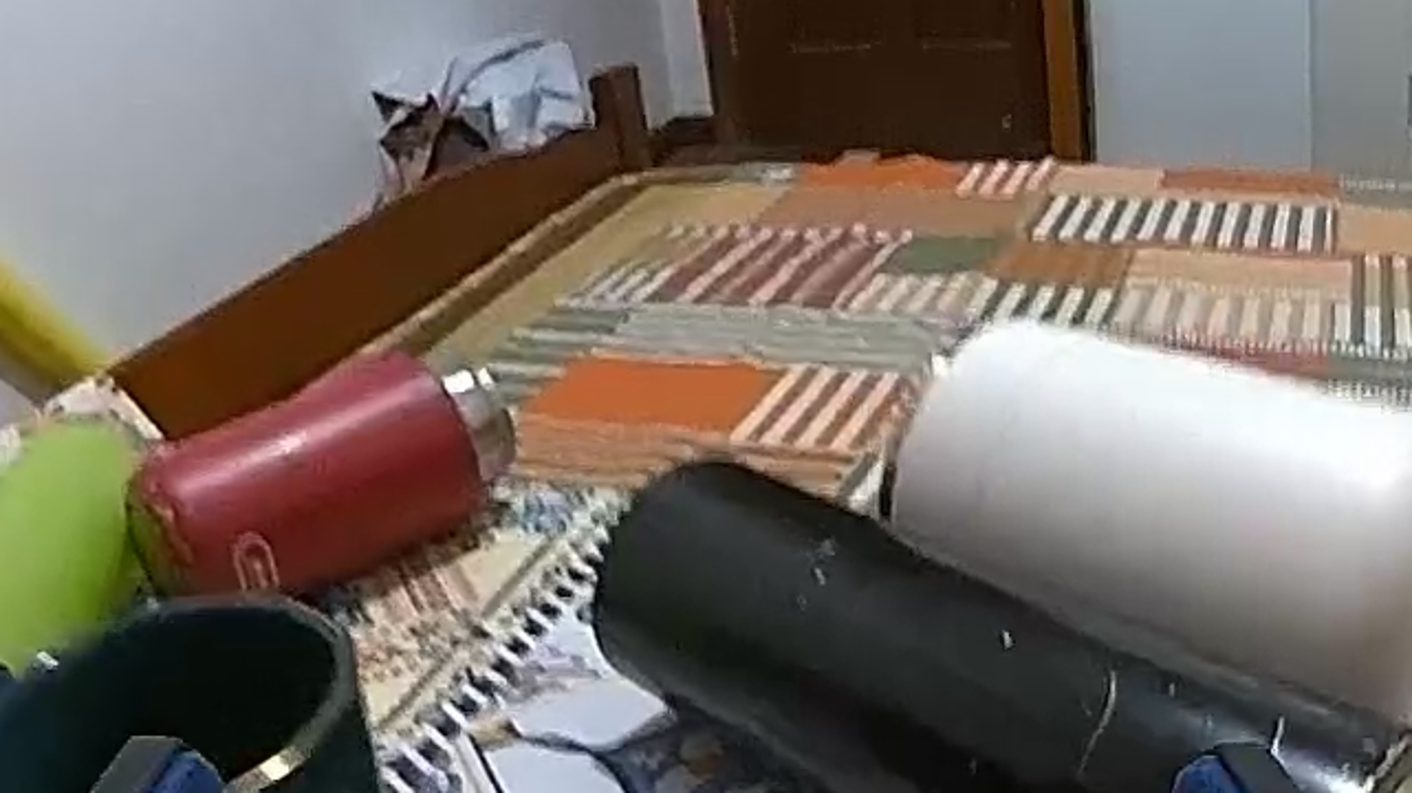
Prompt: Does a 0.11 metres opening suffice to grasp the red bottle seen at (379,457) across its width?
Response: yes

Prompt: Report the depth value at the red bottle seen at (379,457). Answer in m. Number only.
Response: 0.427

